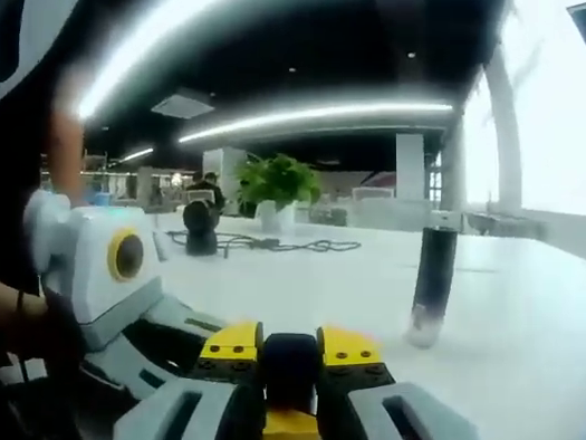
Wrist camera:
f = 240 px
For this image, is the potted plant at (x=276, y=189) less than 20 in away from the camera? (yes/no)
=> No
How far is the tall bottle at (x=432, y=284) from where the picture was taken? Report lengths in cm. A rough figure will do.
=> Approximately 19 cm
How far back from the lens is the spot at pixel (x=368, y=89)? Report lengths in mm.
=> Approximately 2971 mm
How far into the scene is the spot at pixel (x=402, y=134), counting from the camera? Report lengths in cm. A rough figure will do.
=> Approximately 441 cm
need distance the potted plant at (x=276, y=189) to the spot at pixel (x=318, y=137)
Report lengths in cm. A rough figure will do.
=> Approximately 435 cm
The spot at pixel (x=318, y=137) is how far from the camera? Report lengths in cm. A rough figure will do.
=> Approximately 484 cm
